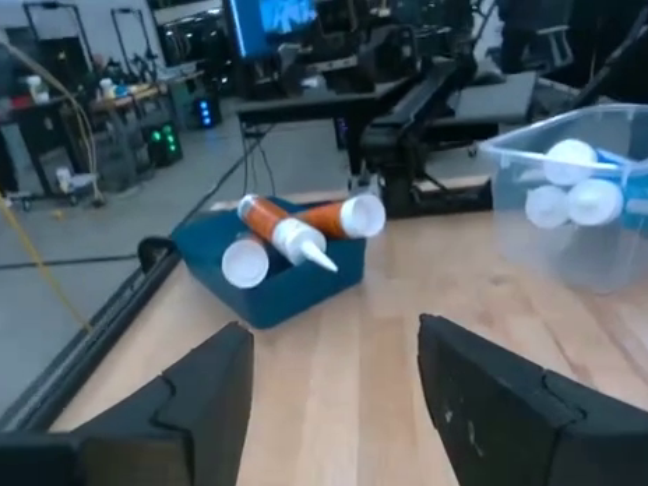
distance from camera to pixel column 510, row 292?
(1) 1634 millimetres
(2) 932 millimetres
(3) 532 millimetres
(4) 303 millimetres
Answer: 3
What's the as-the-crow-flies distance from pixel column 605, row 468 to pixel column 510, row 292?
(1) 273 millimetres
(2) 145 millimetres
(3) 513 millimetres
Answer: 3
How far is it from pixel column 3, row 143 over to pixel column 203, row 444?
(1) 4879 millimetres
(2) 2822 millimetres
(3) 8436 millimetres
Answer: 1
